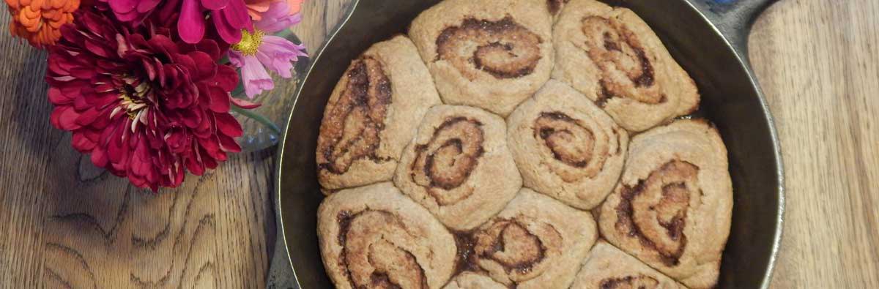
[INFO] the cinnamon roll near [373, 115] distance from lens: 54.0 cm
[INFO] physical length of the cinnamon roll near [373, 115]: 9.4 cm
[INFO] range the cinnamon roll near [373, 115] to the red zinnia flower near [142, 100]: 14.1 cm
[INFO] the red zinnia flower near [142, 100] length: 9.6 cm
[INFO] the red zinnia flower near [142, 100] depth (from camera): 43.9 cm
